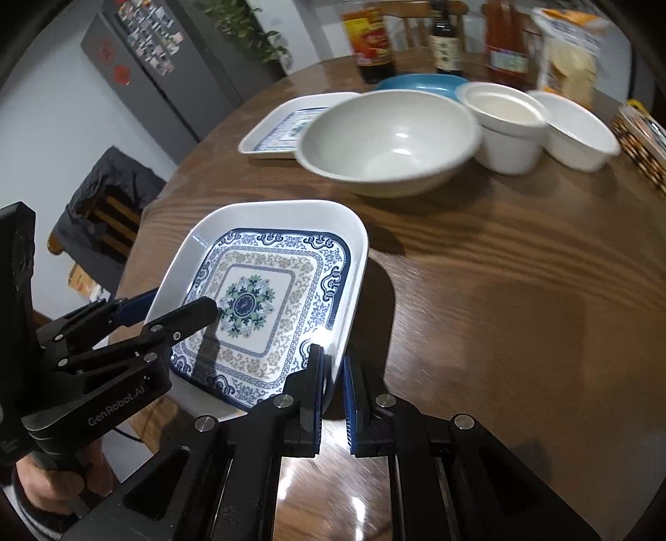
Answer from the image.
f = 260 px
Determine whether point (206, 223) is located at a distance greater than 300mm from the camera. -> Nope.
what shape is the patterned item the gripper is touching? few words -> square with rounded corners
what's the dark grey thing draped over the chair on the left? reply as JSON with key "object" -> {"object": "jacket"}
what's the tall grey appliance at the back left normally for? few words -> keeping food cold
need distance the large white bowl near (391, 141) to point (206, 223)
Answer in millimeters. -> 182mm.
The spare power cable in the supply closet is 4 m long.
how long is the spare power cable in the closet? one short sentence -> The spare power cable is 4 m long.
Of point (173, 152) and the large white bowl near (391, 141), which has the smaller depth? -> The large white bowl near (391, 141).
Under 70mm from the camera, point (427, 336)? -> Nope.
